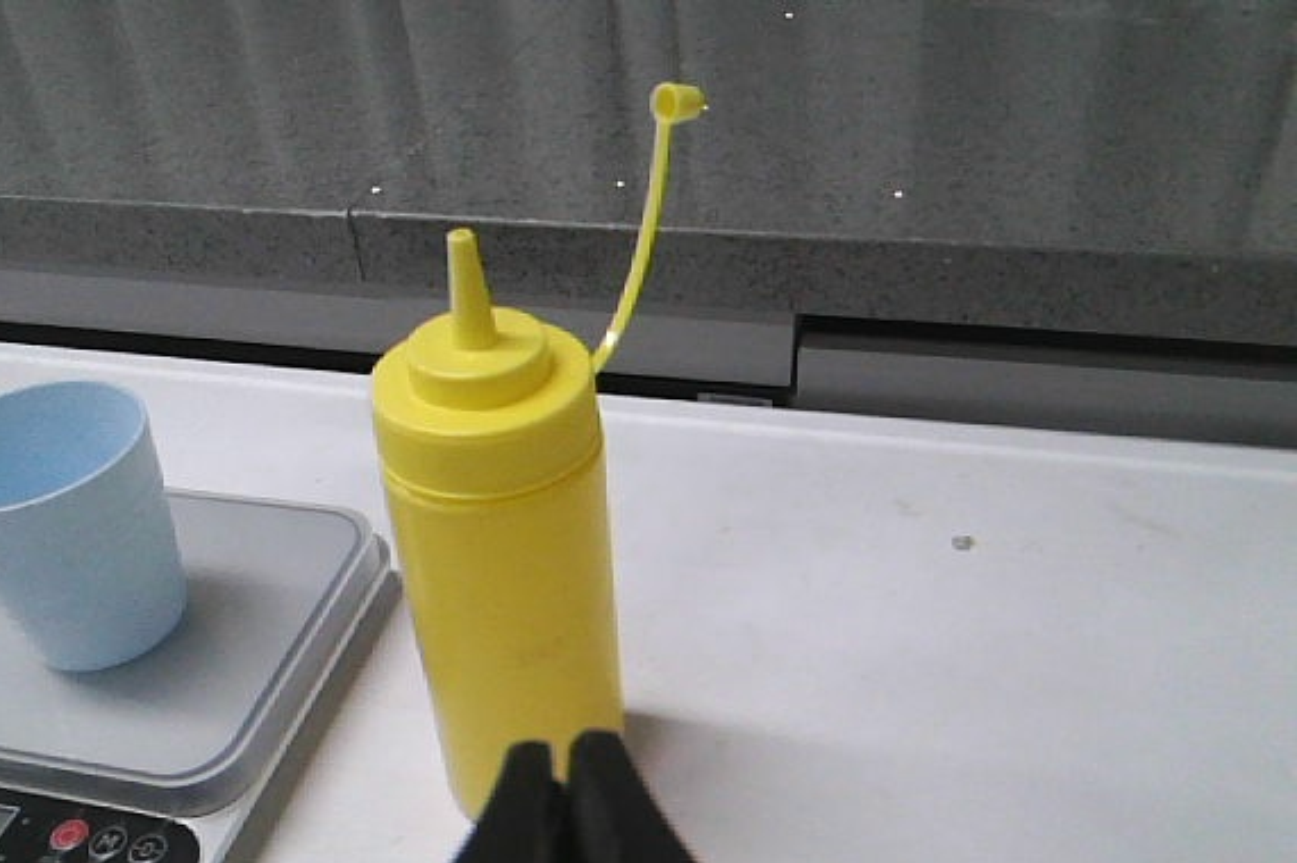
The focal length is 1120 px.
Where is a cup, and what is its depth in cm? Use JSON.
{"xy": [87, 546], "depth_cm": 36.0}
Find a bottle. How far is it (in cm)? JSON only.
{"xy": [487, 414], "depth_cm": 28.3}
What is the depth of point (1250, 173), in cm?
51.5
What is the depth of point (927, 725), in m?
0.40
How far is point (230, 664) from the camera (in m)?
0.40
